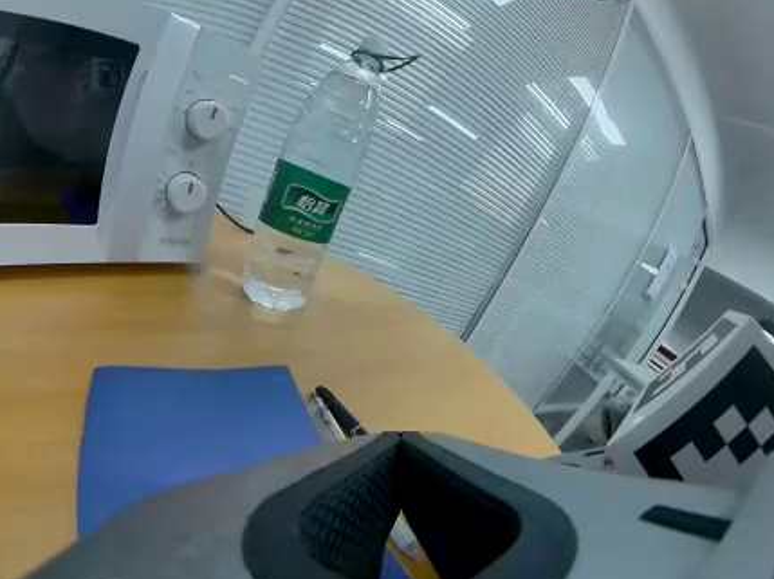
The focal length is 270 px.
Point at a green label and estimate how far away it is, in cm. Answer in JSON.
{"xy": [302, 206], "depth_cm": 26.4}
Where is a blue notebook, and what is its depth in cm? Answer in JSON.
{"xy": [157, 428], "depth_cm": 12.6}
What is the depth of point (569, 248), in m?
1.141
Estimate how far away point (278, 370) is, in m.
0.221
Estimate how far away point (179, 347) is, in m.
0.191
